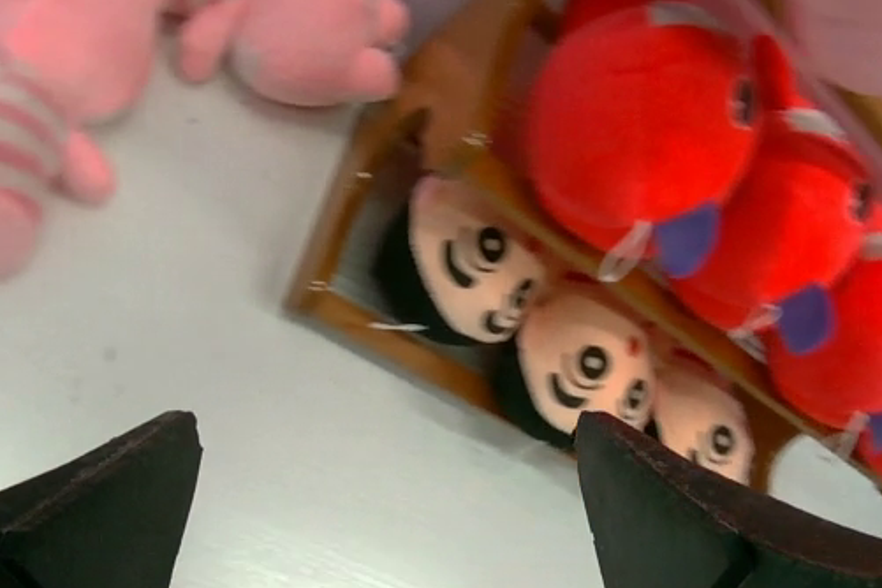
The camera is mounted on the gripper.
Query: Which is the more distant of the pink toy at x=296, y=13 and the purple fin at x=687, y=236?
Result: The pink toy sits farther back.
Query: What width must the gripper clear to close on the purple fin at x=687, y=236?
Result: My estimate is 2.9 centimetres.
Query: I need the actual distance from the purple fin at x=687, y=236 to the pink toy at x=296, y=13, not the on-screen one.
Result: approx 26.0 centimetres
